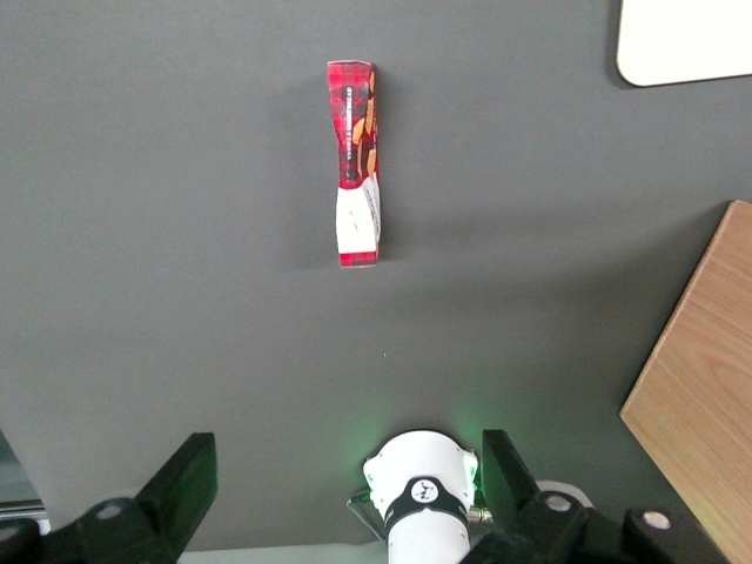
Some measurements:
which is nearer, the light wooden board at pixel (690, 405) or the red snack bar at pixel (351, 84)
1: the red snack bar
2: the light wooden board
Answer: 1: the red snack bar
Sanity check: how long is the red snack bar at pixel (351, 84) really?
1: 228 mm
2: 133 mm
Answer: 1: 228 mm
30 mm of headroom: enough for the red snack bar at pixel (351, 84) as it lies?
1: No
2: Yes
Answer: 1: No
